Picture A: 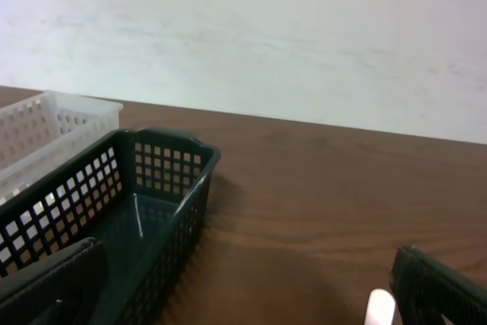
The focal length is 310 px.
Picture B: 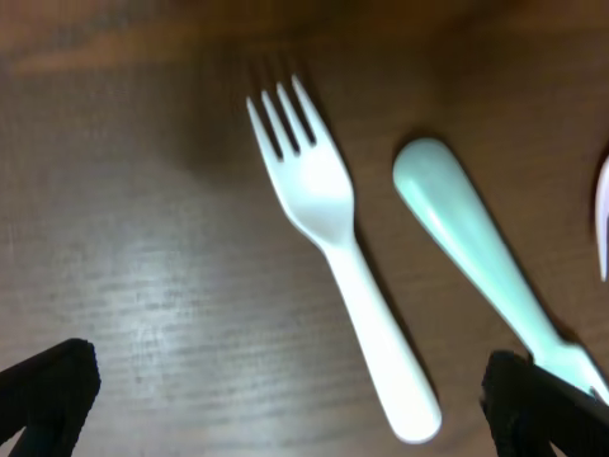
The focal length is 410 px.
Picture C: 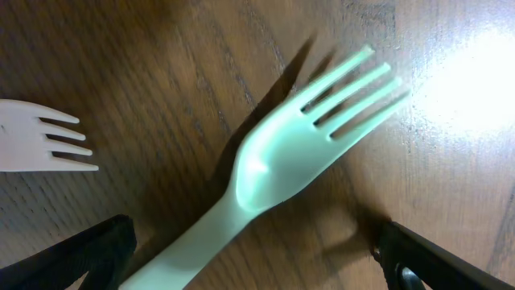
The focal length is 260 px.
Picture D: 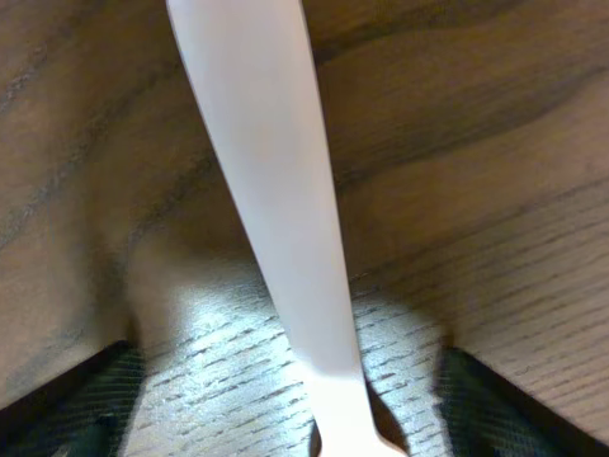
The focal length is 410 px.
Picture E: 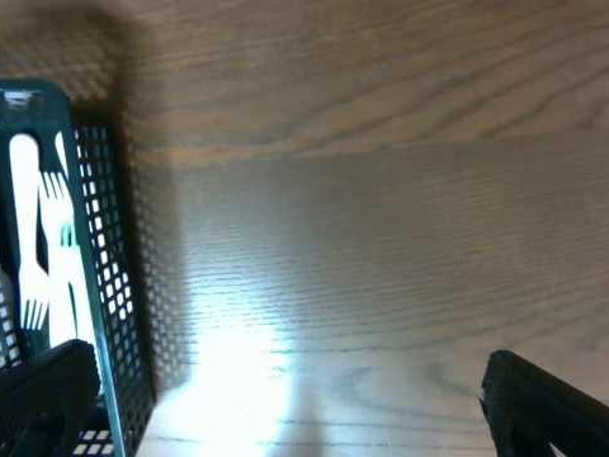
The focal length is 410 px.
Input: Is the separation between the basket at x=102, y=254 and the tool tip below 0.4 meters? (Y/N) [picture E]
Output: Y
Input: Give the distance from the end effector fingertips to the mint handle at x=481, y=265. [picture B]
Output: 0.106 meters
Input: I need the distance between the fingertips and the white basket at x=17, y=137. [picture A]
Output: 0.396 meters
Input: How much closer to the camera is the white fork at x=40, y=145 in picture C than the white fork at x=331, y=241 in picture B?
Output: 0.067 meters
